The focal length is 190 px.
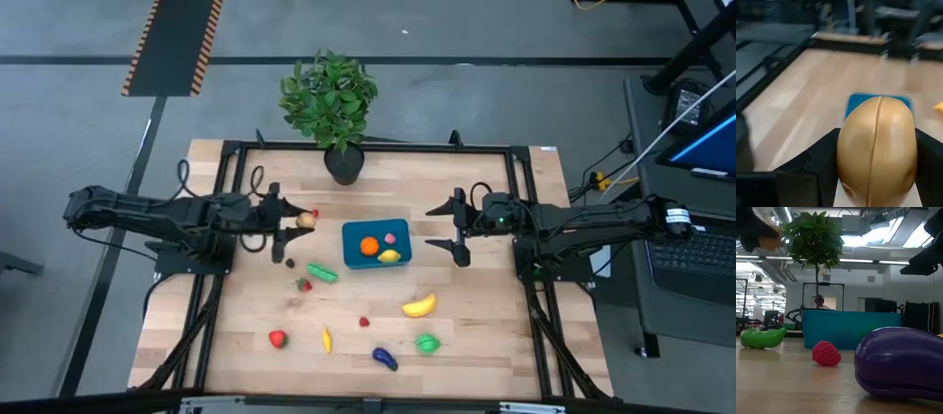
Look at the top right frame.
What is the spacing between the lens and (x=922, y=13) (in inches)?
13.43

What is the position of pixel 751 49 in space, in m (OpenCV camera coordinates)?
(-1.337, -0.829, 2.975)

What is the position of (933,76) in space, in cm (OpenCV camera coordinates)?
(29.6, -8.4, 56.0)

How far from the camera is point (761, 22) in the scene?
376.7 cm

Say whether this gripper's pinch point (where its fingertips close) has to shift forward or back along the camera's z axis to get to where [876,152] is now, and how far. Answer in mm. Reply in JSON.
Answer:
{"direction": "back", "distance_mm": 36}

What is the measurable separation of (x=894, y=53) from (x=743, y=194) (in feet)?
2.248

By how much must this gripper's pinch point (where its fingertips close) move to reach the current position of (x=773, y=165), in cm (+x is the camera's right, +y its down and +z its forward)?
(-14.0, 9.2, 24.2)

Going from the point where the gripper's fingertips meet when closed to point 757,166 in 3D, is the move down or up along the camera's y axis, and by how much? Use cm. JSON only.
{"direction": "down", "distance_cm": 9.5}

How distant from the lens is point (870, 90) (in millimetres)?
517

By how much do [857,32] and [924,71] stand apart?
0.495m

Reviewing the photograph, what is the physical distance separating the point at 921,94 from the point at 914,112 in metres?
0.084

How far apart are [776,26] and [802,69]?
355.8 cm

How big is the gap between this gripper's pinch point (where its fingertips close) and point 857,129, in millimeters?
34

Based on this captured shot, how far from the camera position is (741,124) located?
311 mm

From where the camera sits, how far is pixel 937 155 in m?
0.068

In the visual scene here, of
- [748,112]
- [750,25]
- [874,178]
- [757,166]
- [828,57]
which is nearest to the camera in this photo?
[874,178]

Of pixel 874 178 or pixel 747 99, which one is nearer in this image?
pixel 874 178

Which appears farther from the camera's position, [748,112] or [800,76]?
[800,76]

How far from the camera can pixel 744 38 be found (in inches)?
130.92

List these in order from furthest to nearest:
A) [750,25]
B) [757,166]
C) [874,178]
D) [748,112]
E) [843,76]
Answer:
1. [750,25]
2. [843,76]
3. [748,112]
4. [757,166]
5. [874,178]

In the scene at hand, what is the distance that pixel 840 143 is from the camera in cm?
8.2

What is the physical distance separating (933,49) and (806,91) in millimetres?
483

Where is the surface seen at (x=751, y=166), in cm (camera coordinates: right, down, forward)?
(-15.1, 10.9, 33.4)

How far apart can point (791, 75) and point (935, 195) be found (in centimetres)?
57.6

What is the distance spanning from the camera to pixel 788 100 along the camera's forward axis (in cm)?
49.9

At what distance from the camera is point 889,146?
72mm

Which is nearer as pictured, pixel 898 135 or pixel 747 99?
pixel 898 135
